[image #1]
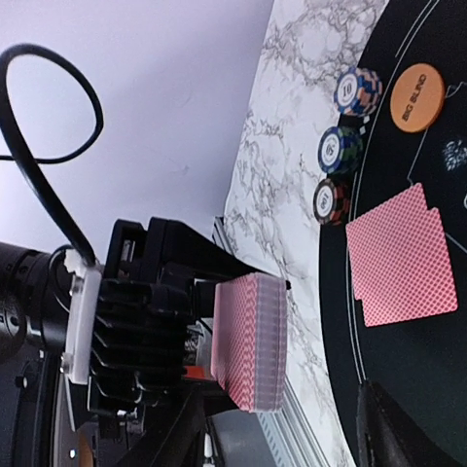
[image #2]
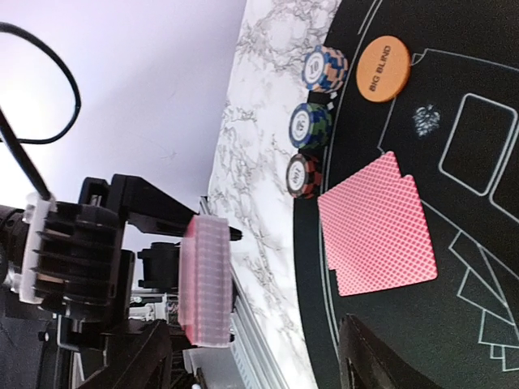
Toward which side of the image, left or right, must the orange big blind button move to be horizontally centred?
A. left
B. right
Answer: A. left
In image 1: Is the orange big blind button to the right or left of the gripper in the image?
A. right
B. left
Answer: A. right
